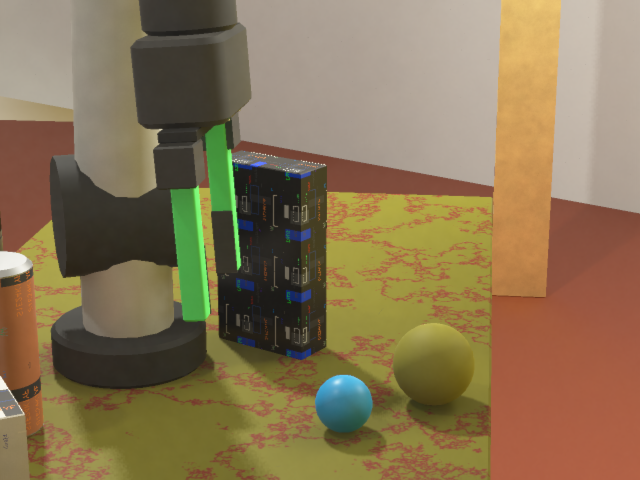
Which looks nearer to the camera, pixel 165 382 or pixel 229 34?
pixel 229 34

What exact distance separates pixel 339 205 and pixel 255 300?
462 millimetres

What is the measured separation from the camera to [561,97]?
14.086ft

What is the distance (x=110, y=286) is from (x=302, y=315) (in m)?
0.163

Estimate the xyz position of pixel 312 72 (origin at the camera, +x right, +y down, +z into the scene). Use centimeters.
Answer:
(-2.7, -61.3, 489.8)

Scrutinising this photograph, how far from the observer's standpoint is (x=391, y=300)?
4.194 ft

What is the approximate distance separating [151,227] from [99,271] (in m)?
0.060

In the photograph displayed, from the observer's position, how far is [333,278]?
1.340m

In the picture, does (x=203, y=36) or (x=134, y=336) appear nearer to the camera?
(x=203, y=36)

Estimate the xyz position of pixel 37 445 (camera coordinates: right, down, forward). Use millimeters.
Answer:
(-207, 151, 982)

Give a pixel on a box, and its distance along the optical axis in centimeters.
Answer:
(277, 257), 112.3 centimeters

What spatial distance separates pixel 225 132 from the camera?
0.807 meters

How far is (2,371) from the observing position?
964 millimetres

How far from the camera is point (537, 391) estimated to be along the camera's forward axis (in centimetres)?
290.1

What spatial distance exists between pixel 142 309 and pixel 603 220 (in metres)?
3.225

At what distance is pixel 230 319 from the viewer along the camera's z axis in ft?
3.844

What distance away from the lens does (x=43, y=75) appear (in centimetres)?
582.3

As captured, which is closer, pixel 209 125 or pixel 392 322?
pixel 209 125
